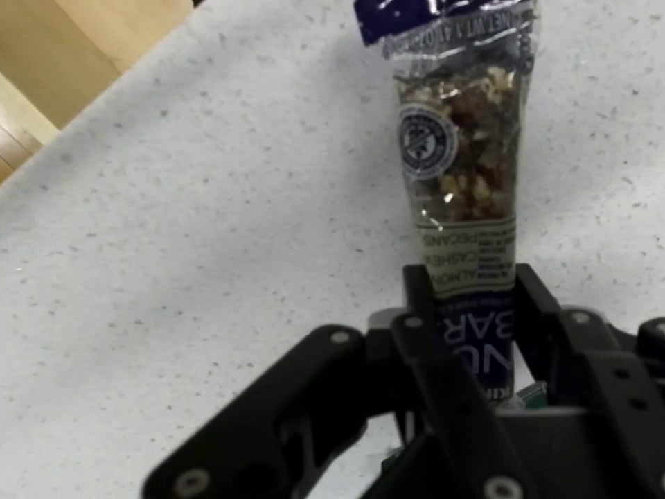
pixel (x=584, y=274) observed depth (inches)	8
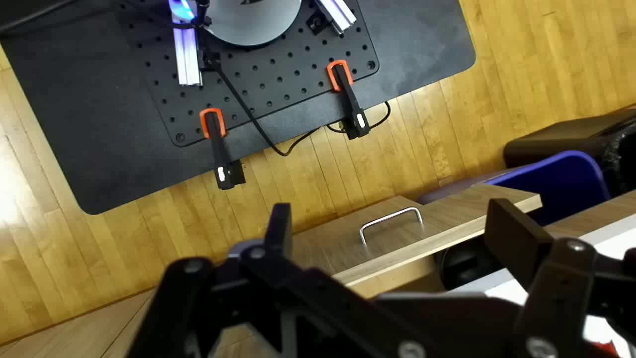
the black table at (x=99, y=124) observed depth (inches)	19
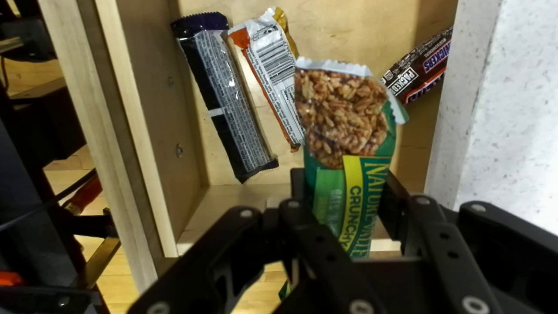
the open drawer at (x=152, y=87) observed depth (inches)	9
